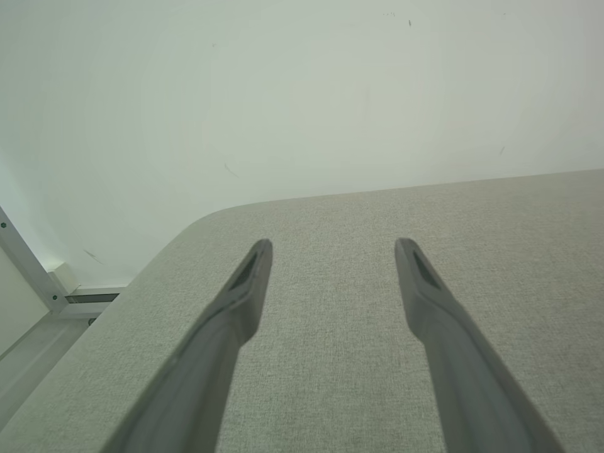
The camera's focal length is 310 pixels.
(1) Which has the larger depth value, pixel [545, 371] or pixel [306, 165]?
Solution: pixel [306, 165]
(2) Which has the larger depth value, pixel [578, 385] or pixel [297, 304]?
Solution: pixel [297, 304]
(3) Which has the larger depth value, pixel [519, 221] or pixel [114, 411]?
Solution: pixel [519, 221]
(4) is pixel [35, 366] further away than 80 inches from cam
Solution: no
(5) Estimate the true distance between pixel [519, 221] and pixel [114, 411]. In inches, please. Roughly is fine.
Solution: ~17 inches
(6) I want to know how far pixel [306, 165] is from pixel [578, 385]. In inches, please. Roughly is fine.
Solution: ~23 inches
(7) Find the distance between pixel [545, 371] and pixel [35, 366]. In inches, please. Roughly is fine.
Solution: ~45 inches
